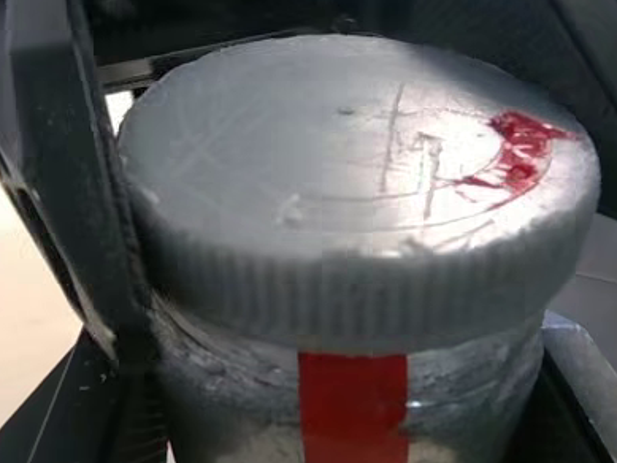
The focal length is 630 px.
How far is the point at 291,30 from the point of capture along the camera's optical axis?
0.113 metres

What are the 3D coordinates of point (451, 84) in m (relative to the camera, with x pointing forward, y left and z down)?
(0.070, -0.015, -0.016)

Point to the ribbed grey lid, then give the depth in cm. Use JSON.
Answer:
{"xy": [359, 179], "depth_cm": 5.7}

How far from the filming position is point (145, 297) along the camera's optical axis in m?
0.056

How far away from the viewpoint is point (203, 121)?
6.5 cm

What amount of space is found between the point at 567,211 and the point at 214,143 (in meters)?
0.033

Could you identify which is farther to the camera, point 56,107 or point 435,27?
point 435,27

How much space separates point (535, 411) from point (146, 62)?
0.083 m

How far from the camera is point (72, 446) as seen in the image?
59 mm

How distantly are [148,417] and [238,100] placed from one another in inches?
1.48

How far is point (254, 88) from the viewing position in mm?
70

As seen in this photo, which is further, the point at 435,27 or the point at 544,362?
the point at 435,27

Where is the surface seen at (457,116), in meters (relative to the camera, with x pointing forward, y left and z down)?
(0.065, -0.015, -0.012)

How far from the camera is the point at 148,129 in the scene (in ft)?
0.212

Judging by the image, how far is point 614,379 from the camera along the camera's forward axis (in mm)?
69

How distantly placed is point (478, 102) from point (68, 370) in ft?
0.176

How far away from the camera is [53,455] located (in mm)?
58
